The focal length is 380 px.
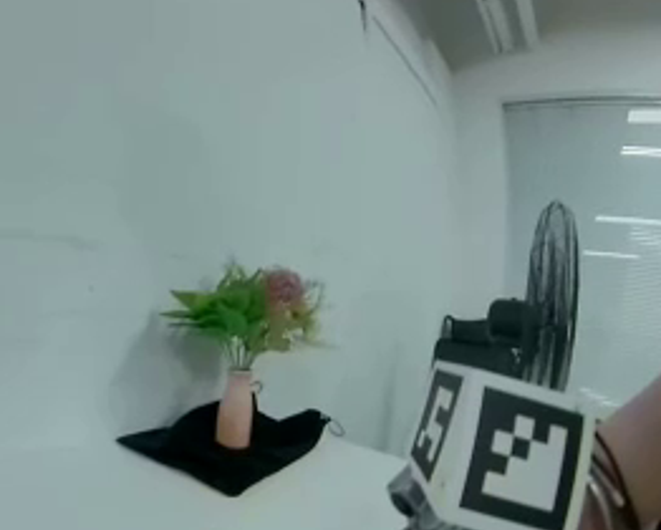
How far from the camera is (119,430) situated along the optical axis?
501 millimetres

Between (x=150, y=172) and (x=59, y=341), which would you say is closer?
(x=59, y=341)

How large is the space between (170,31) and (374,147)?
873 millimetres

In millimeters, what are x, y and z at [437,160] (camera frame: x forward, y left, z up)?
(2187, -572, 548)

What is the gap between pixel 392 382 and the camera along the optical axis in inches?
62.34

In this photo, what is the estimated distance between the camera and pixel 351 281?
122.8 cm

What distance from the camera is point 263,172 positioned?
858 mm

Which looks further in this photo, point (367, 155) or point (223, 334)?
point (367, 155)

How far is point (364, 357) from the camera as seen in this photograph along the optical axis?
1.33m

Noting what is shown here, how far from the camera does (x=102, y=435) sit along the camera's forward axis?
471 millimetres

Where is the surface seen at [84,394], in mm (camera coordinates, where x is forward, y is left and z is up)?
(452, 349, -183)

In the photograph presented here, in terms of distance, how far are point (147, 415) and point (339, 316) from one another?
68.9 cm

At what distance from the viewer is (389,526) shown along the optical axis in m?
0.41

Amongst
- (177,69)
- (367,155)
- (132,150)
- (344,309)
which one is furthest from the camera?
(367,155)

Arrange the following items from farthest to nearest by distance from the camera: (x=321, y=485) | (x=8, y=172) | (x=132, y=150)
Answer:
(x=132, y=150) > (x=321, y=485) > (x=8, y=172)

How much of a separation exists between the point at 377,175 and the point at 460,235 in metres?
1.32

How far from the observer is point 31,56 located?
0.42 m

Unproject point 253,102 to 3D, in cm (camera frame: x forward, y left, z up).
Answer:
(84.9, 14.7, 36.3)

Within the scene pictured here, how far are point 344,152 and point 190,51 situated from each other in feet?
1.95

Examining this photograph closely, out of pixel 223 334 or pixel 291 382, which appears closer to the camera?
pixel 223 334

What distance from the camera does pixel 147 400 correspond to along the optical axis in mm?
554

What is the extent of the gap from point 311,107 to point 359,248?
1.451 feet

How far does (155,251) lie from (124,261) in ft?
0.20
